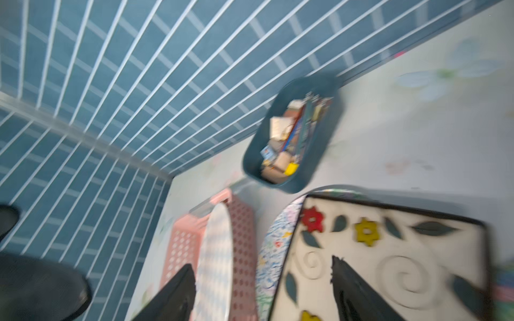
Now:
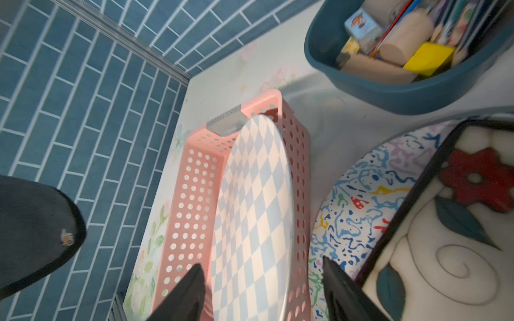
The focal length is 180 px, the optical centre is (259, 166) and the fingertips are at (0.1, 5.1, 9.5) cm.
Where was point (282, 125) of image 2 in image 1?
[232, 207]
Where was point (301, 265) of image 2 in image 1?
[249, 289]
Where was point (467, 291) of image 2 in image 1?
[315, 273]
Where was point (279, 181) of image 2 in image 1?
[228, 237]
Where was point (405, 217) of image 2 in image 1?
[291, 244]
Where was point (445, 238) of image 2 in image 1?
[306, 250]
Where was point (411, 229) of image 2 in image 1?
[294, 250]
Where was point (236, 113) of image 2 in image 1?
[207, 203]
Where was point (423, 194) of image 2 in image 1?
[296, 231]
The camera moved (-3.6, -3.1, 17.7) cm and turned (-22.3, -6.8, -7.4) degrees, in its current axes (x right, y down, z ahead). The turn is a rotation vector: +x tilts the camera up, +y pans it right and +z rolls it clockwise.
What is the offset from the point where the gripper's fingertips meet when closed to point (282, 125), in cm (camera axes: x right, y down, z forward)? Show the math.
In image 1: (232, 207)
Lens distortion: small
Corrected for the turn = (232, 207) rotated by (22.3, 6.8, 7.4) degrees = (253, 134)
Shift in x = 253 − 282 = -29 px
Pixels from centre = 253 − 259 = -6 px
Depth = (focal length × move right − pixels from centre × move ahead) / shift = (180 × (-3.6) − (-6) × 17.7) / (-29) = (-648 − (-106.2)) / (-29) = -541.8 / (-29) = 18.7 cm
Right of the camera ≈ 2.4 cm
Down from the camera ≈ -4.0 cm
From the fingertips = (right, down, depth) − fingertips = (2.4, -4.0, 18.7) − (0.1, 5.1, 9.5) = (2.3, -9.1, 9.2) cm
Between the fingers? no
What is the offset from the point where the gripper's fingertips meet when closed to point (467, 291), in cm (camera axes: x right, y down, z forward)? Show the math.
In image 1: (315, 273)
Lens distortion: small
Corrected for the turn = (315, 273) rotated by (22.3, 6.8, 7.4) degrees = (321, 202)
Shift in x = 321 − 467 = -146 px
Pixels from centre = 321 − 259 = 62 px
Depth = (focal length × move right − pixels from centre × move ahead) / shift = (180 × (-3.6) − 62 × 17.7) / (-146) = (-648 − 1097.4) / (-146) = -1745.4 / (-146) = 12.0 cm
Right of the camera ≈ 13.9 cm
Down from the camera ≈ 7.8 cm
From the fingertips = (right, down, depth) − fingertips = (13.9, 7.8, 12.0) − (0.1, 5.1, 9.5) = (13.8, 2.7, 2.5) cm
Between the fingers? no
